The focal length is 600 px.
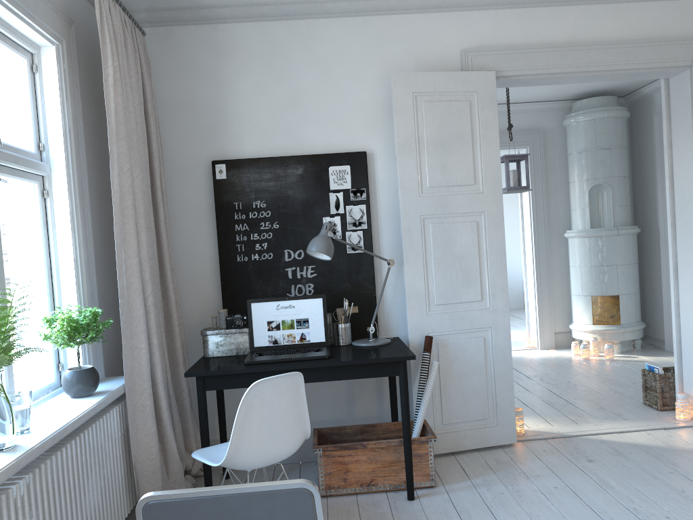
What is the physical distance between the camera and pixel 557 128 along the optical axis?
22.5 ft

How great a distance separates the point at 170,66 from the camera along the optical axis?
145 inches

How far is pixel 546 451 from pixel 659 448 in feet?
2.15

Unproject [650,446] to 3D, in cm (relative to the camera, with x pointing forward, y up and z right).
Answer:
(363, -106, 184)

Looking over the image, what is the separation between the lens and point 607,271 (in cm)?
633

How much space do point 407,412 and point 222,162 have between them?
6.06ft

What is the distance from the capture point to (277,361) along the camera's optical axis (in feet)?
10.1

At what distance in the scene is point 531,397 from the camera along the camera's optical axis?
4.90 m

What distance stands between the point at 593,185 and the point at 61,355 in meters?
5.53

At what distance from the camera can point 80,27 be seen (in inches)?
122

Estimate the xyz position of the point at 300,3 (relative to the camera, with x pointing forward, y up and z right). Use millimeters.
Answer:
(3608, 1611, -275)

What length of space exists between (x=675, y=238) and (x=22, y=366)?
403 centimetres

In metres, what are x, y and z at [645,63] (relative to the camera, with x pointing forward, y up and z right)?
(3.79, 1.31, 1.89)

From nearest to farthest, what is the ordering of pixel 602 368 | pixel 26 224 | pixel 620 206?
pixel 26 224
pixel 602 368
pixel 620 206

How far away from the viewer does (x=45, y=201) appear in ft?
9.12

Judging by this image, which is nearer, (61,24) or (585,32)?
(61,24)

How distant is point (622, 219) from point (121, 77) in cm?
531

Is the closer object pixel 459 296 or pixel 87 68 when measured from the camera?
pixel 87 68

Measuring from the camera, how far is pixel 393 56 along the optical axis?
374 cm

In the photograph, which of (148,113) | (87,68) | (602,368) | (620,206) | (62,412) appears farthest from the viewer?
(620,206)

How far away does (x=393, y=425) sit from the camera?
3514 millimetres

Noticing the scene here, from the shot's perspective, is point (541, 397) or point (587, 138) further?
point (587, 138)

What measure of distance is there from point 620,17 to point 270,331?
9.66ft
